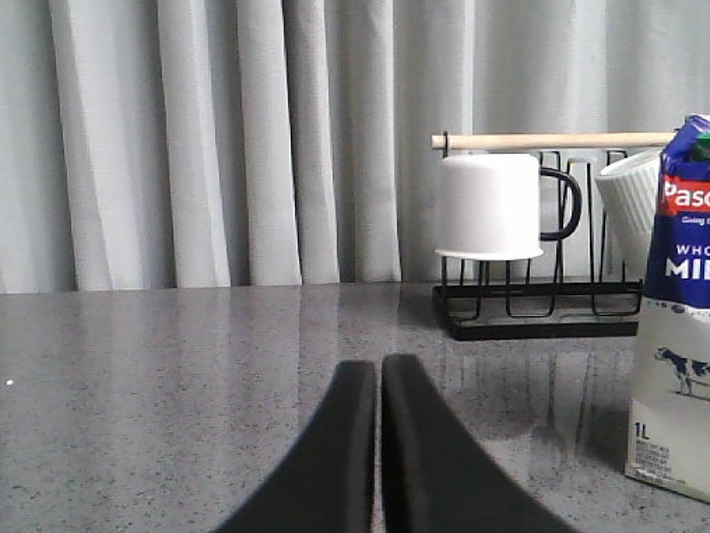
Under 400 mm from the camera, the point at [561, 365]? True or false?
False
Under 40 mm from the camera, the point at [273, 472]? True or false?
False
Under 200 mm from the camera, the point at [169, 424]? True or false?
False
Under 700 mm from the camera, the point at [478, 195]? True or false?
True
